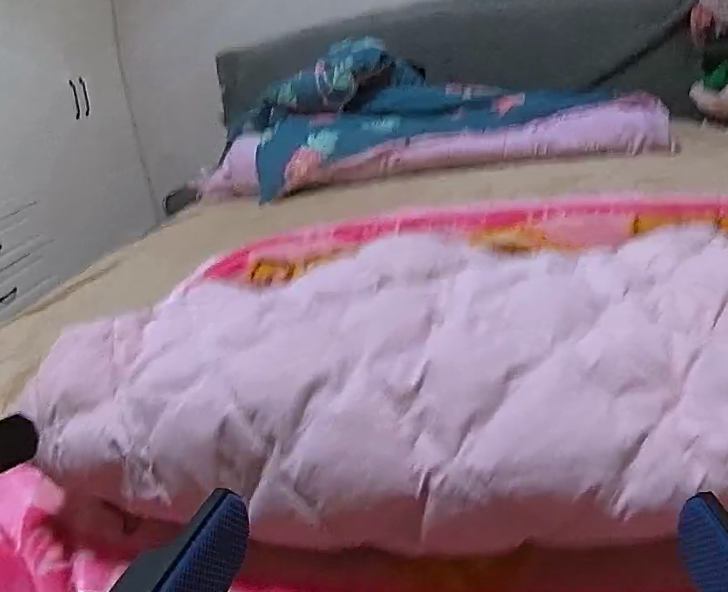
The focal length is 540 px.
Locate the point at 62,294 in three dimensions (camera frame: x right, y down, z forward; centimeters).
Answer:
(-77.9, -2.3, 121.5)

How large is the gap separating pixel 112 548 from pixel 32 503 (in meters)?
0.121

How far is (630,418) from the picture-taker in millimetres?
216

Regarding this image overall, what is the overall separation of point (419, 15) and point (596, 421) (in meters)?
2.231

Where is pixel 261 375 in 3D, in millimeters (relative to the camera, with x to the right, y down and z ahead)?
(-59, 44, 296)

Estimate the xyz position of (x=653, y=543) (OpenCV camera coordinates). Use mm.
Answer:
(151, 132, 232)

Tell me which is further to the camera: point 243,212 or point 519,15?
point 519,15

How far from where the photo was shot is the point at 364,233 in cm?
89.1

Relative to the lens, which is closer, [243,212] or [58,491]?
[58,491]

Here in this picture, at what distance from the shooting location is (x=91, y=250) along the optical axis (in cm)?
253.6

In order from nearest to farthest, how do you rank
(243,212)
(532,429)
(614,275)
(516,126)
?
(532,429)
(614,275)
(516,126)
(243,212)

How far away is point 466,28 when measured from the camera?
1989mm

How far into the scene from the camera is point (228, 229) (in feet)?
4.494

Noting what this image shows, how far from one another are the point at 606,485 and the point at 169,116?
118.77 inches

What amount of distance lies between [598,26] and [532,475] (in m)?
2.141

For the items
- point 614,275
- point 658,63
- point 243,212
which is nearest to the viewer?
point 614,275

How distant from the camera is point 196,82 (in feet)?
8.574

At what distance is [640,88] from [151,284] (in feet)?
6.115

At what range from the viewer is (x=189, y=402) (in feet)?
0.974

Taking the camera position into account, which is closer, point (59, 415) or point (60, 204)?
point (59, 415)

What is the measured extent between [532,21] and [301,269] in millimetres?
1705

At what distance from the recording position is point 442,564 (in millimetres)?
264

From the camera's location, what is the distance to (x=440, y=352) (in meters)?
0.279
